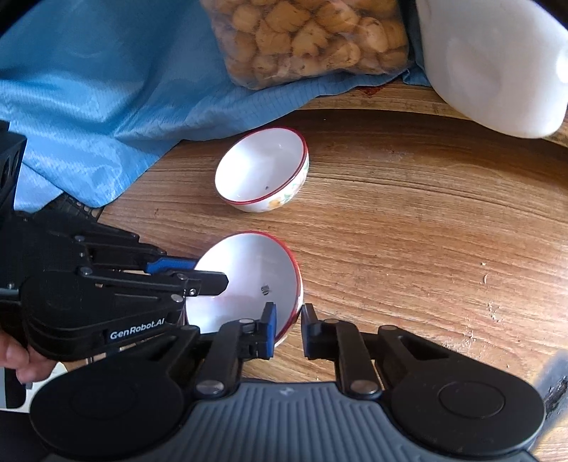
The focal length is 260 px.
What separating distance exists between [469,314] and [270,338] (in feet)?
0.427

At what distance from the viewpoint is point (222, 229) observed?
242mm

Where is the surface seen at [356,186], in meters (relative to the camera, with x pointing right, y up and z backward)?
(0.055, 0.053, -0.209)

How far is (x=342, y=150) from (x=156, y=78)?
10.70 inches

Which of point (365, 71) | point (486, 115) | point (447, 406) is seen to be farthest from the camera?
point (365, 71)

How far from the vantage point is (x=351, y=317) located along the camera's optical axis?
0.554 ft

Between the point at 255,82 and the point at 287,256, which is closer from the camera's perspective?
the point at 287,256

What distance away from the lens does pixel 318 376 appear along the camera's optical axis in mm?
160

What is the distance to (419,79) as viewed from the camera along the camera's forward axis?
145mm

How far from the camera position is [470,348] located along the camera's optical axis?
0.429ft

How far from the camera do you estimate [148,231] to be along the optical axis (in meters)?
0.286

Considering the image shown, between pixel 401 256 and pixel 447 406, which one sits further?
pixel 401 256

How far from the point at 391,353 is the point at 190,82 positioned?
343mm

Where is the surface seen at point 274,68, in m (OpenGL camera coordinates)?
(-0.012, 0.141, -0.170)

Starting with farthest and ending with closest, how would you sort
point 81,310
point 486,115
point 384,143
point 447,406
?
point 384,143 > point 486,115 > point 81,310 > point 447,406

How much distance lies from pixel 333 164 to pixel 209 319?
16.6 centimetres

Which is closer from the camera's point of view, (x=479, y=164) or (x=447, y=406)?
(x=447, y=406)

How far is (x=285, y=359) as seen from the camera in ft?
0.563

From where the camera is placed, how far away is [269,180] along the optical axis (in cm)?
23.6

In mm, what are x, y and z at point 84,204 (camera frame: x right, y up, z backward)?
(-362, 81, -358)

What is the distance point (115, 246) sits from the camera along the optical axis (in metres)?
0.148

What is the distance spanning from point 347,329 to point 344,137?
203mm

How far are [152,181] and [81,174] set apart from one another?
0.420 feet
